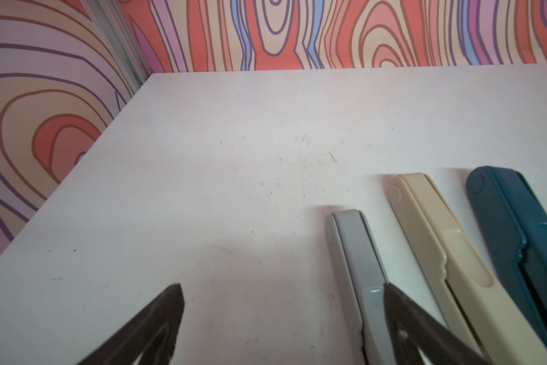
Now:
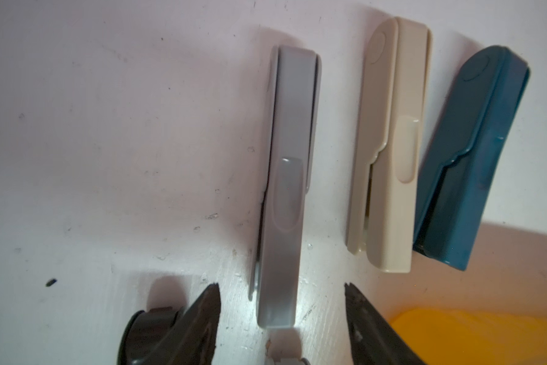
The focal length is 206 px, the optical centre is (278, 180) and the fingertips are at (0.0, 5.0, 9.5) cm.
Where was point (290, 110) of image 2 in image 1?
[357, 251]
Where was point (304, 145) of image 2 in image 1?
[380, 275]
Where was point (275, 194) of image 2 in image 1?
[373, 328]
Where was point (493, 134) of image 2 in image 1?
[535, 222]
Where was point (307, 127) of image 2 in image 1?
[374, 261]
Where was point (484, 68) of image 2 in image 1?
[483, 181]
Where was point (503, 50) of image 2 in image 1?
[486, 168]
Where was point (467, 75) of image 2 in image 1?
[474, 189]
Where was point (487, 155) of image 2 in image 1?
out of view
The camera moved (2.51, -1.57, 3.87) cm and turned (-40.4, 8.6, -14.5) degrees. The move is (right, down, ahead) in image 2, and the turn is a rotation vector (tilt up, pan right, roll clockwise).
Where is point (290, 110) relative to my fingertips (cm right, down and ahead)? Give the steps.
Same point in image 1: (357, 251)
Lens distortion: small
Corrected for the turn = (357, 251) rotated by (40.4, -8.6, 14.5) degrees = (321, 114)
Parallax in x = 321 - 290 = 31 px
Pixels from centre = 321 - 278 = 43 px
Depth = (focal length * move right - pixels from centre * move ahead) / parallax = (206 * 2.51 - 43 * 3.87) / 31 = (517.06 - 166.41) / 31 = 350.65 / 31 = 11.3 cm
Right of the camera: about 0.7 cm
Down from the camera: about -3.6 cm
Offset = (right, down, depth) - fingertips = (0.7, -3.6, 11.3) - (0.0, 5.0, 9.5) = (0.7, -8.6, 1.8) cm
Between the fingers? no
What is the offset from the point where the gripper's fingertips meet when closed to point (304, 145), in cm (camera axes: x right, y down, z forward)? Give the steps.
Same point in image 1: (380, 275)
Lens distortion: small, but non-square pixels can throw off triangulation
Depth: about 11.6 cm
Right of the camera = (x - centre x) * depth / focal length = (304 - 278) * 11.6 / 206 = 1.5 cm
Down from the camera = (y - centre y) * depth / focal length = (145 - 180) * 11.6 / 206 = -2.0 cm
Offset = (right, down, depth) - fingertips = (1.5, -2.0, 11.6) - (0.0, 5.0, 9.5) = (1.5, -7.0, 2.1) cm
Between the fingers? no
